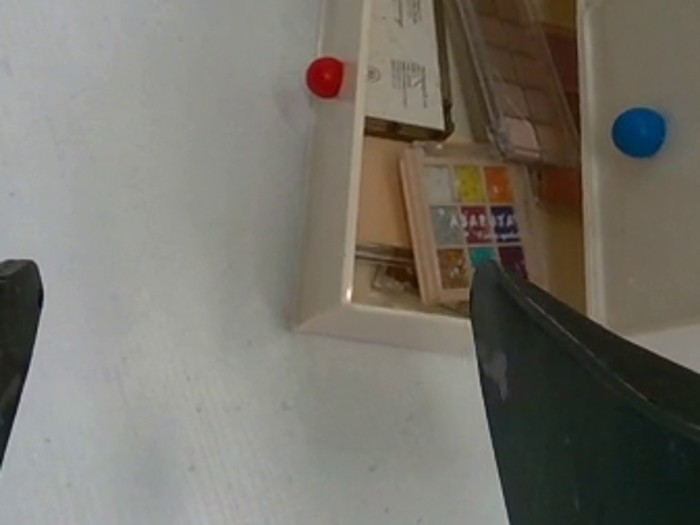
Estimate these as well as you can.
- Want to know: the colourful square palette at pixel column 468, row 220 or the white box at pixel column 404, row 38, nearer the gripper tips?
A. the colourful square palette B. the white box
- A.
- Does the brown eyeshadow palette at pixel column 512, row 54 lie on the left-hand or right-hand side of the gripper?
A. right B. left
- A.
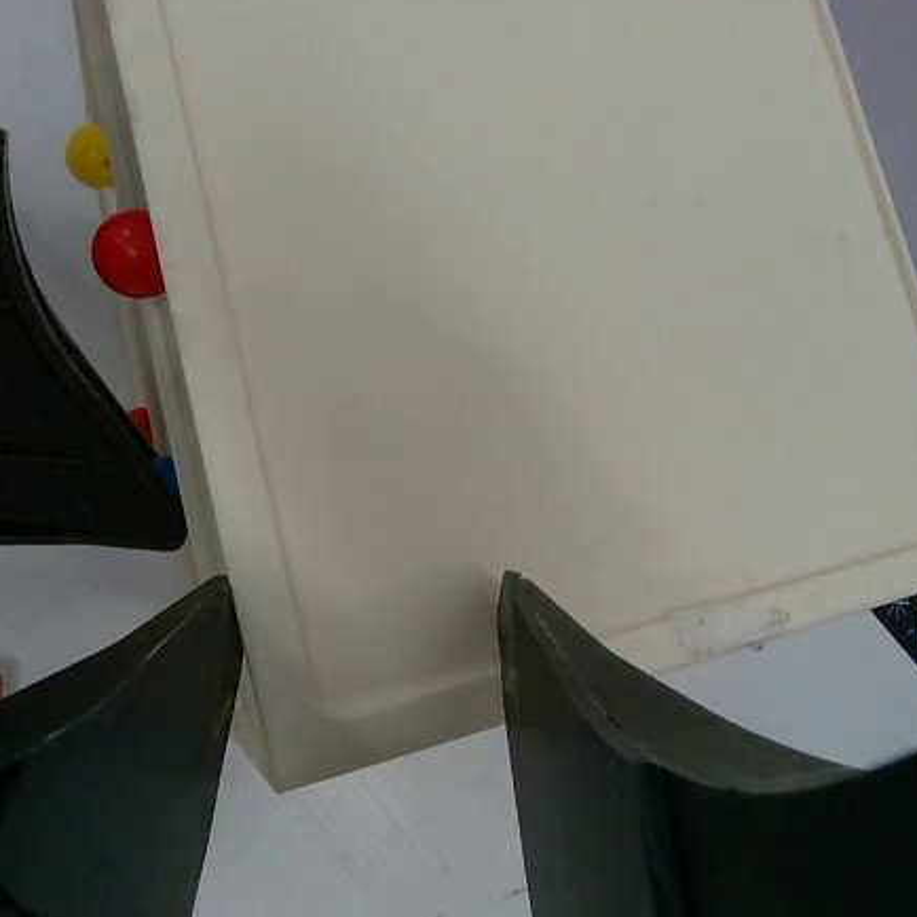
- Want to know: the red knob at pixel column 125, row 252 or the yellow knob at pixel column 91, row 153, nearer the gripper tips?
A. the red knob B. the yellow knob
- A.
